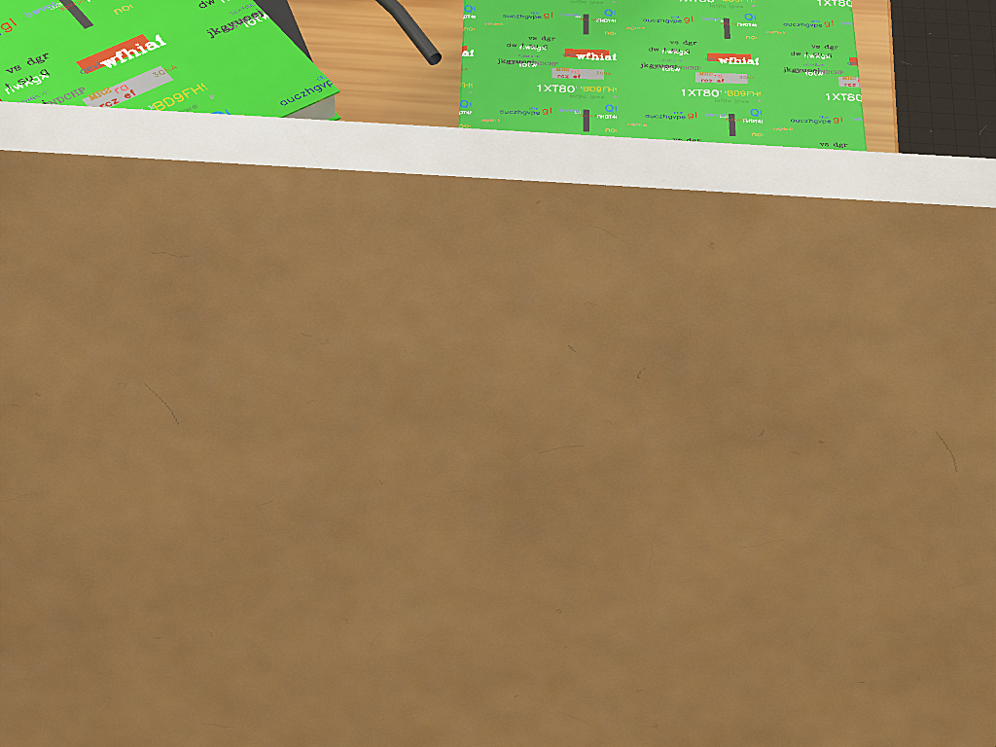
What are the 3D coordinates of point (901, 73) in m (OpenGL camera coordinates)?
(0.409, 0.304, -2.694)

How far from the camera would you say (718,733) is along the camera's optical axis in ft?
3.120

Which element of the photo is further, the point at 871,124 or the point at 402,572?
the point at 871,124

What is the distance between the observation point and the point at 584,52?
1214 millimetres

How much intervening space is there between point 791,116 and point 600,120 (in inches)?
3.37

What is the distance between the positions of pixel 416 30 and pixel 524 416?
0.386 m

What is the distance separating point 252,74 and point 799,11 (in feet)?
0.856

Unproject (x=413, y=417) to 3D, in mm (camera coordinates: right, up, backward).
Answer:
(-26, -14, -832)

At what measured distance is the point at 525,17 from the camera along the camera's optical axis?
4.031 feet

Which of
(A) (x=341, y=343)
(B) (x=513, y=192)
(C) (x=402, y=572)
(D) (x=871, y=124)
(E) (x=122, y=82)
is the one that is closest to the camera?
(B) (x=513, y=192)

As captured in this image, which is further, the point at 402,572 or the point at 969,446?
the point at 402,572

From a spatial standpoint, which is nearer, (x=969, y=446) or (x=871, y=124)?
(x=969, y=446)

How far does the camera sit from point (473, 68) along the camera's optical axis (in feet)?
3.953

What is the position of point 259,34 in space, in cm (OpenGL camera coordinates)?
(-10.6, 15.1, -118.0)

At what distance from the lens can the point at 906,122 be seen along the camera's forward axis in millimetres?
2646

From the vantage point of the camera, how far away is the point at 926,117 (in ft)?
8.700

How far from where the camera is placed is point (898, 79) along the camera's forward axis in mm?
2688

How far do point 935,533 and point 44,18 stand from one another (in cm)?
51.7

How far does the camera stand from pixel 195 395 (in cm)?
83.0

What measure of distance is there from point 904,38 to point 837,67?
1.555m

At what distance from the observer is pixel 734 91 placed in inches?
47.17

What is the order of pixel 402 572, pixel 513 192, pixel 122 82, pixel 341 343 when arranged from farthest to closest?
pixel 122 82 → pixel 402 572 → pixel 341 343 → pixel 513 192

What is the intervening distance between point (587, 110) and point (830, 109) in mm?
109
